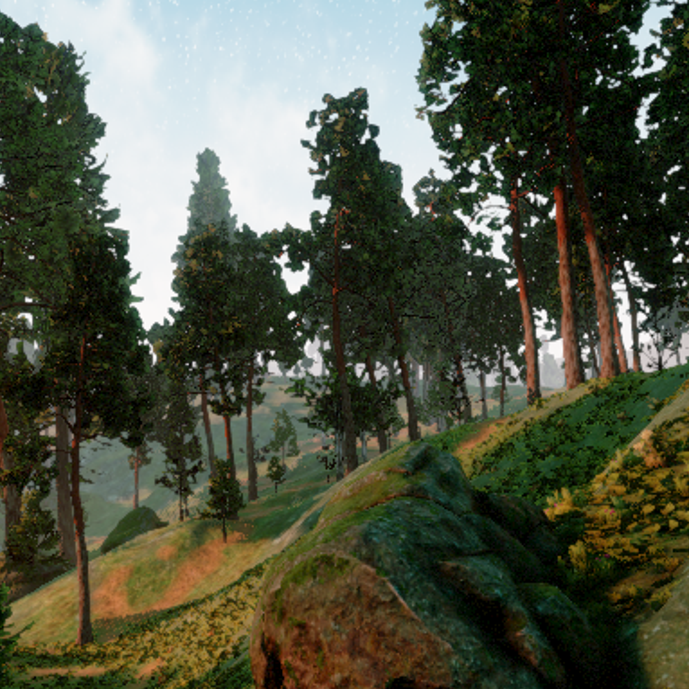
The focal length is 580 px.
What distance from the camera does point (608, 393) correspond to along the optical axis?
83.8 feet

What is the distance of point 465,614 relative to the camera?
4.85 metres

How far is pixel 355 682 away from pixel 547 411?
29439 mm

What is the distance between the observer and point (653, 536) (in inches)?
295

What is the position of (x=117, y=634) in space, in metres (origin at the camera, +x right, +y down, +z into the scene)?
(-13.13, 16.69, 33.48)

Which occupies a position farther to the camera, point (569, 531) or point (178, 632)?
point (178, 632)

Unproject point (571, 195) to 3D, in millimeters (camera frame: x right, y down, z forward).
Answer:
(18419, -12215, 46798)

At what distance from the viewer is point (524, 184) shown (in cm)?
3255

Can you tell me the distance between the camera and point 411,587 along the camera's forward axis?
4.96 meters

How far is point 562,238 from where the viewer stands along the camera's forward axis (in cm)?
3749

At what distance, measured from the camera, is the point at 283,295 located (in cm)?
5502

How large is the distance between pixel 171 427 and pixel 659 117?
57791mm

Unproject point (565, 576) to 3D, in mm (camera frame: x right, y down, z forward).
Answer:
(2648, 2778, 6977)

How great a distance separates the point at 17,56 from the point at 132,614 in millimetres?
54972

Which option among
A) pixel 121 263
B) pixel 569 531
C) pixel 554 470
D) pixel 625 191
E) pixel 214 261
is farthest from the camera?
pixel 214 261

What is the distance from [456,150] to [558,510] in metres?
50.0

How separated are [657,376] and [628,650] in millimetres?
20816

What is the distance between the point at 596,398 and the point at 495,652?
23.8 m

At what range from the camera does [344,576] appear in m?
5.13

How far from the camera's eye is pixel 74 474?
33.6 m

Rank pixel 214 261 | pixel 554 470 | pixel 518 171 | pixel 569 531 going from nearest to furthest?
pixel 569 531, pixel 554 470, pixel 518 171, pixel 214 261

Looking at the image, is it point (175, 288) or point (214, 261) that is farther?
point (214, 261)
